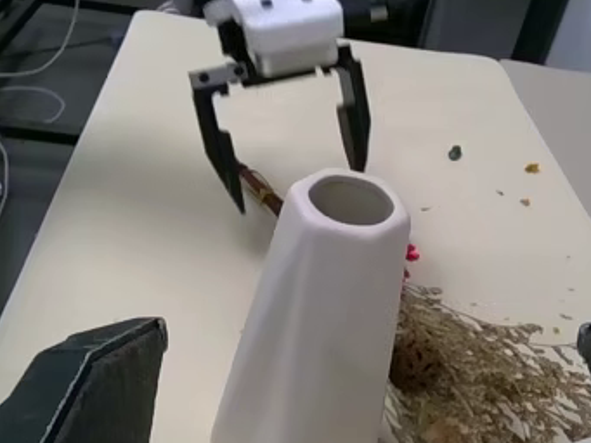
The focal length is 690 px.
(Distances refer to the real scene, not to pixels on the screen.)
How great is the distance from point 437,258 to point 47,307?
249mm

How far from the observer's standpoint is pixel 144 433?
0.297ft

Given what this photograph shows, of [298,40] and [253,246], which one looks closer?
[298,40]

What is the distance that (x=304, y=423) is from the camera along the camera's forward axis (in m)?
0.263

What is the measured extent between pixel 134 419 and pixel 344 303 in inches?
6.30

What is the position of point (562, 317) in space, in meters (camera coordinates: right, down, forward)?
(0.171, 0.062, 0.429)

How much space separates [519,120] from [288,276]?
46.4cm

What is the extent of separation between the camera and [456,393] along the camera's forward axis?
0.306m

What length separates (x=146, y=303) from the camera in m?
0.394

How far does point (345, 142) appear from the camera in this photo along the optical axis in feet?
1.397

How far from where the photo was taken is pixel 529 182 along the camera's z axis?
556 mm

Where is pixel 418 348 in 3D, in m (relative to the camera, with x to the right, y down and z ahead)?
(0.058, 0.060, 0.317)

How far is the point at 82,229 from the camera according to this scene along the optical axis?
0.437m

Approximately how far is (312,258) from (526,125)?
46.0 cm

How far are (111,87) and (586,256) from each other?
403 millimetres

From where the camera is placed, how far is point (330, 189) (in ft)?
0.836

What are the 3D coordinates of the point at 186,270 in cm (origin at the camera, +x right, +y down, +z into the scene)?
(-6.7, 3.1, 42.2)

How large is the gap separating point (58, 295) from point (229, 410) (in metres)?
0.156

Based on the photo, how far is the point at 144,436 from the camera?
3.57 inches
